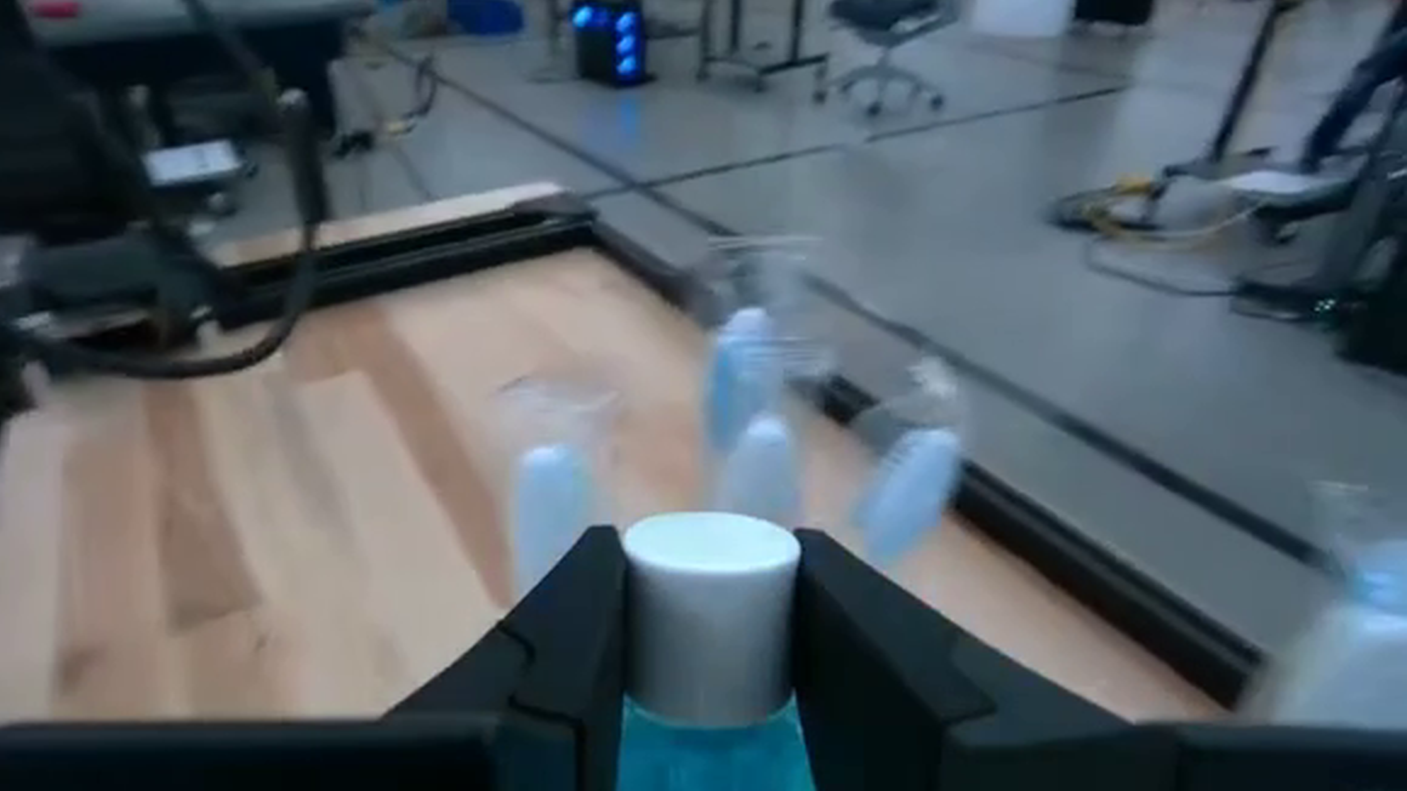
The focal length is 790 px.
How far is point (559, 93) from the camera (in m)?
4.760
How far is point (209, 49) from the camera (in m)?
0.894
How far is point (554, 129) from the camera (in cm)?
413.8
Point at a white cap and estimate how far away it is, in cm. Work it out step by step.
Location: (714, 559)
Opposite edges: (711, 513), (711, 726)
Apparent size = 726 - 513 = 213 px
Actual size ≈ 2.6 cm
Distance from the camera = focal length * actual size / apparent size = 790 * 2.6 / 213 = 9.6 cm
